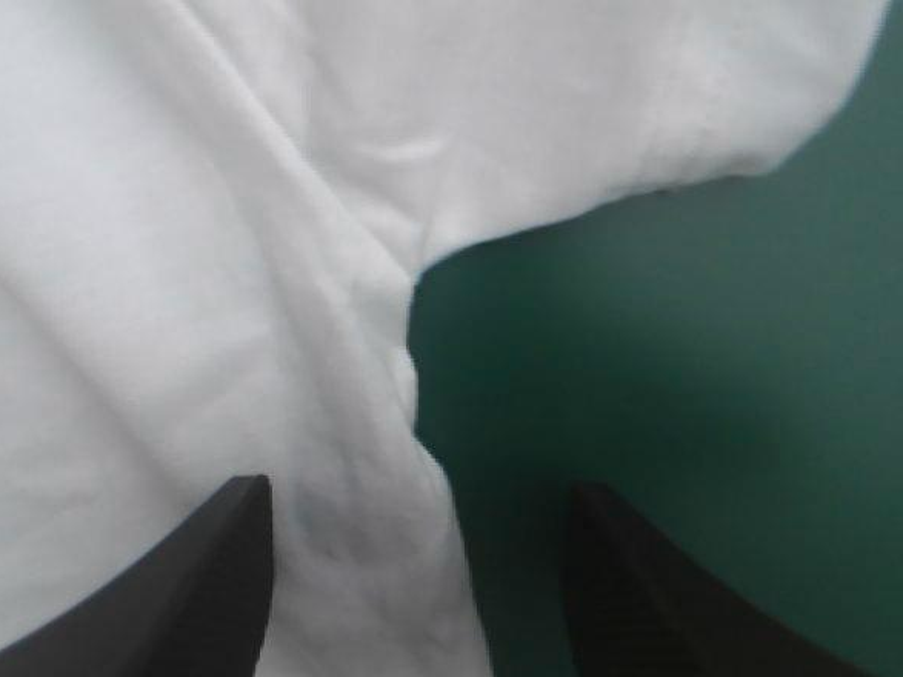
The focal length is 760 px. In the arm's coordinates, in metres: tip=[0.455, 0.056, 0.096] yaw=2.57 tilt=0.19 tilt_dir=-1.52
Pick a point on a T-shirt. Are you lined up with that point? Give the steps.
T-shirt: at (189, 203)
Where the gripper would land: (420, 522)
Gap right in the picture ≈ -0.041 m
Gap up in the picture ≈ 0.050 m
Picture right, in the arm's axes = (cos(yaw), sin(yaw)) = (cos(2.57), sin(2.57)) = (-0.841, 0.541)
Picture up, in the arm's axes = (-sin(yaw), cos(yaw)) = (-0.541, -0.841)
Move = gap right · picture right + gap up · picture up = -0.041 · (-0.841, 0.541) + 0.050 · (-0.541, -0.841) = (0.007, -0.064) m
New position = tip + move = (0.455, 0.056) + (0.007, -0.064) = (0.462, -0.008) m
Length of the move = √(0.007² + (-0.064)²) = 0.064 m
Lined up (within 0.02 m)? 0.064 ≥ 0.02, so no
